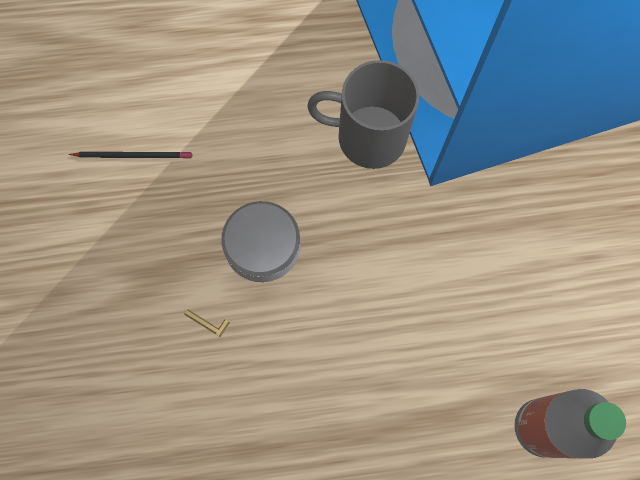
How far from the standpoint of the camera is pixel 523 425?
722mm

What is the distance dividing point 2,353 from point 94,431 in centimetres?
13.3

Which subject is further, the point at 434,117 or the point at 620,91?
the point at 434,117

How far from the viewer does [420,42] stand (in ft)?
2.831

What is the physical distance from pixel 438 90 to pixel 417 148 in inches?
2.89

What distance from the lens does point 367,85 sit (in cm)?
80.1

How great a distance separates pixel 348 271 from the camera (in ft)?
2.626

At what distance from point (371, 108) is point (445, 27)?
191 mm

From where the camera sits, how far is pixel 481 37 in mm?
672

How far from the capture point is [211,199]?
823 millimetres

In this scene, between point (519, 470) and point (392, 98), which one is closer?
point (519, 470)

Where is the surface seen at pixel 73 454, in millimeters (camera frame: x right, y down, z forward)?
(-254, 221, 744)

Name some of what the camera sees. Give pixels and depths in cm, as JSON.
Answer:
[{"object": "mug", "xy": [374, 106], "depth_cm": 85.2}, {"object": "can", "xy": [261, 241], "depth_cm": 77.3}]

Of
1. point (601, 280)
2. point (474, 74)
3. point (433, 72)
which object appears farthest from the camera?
point (433, 72)

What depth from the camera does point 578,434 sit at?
24.12 inches

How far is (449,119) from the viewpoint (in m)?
0.846

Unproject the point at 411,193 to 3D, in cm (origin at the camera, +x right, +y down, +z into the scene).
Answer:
(10.5, -5.3, 82.7)

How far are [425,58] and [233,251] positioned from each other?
1.074 feet
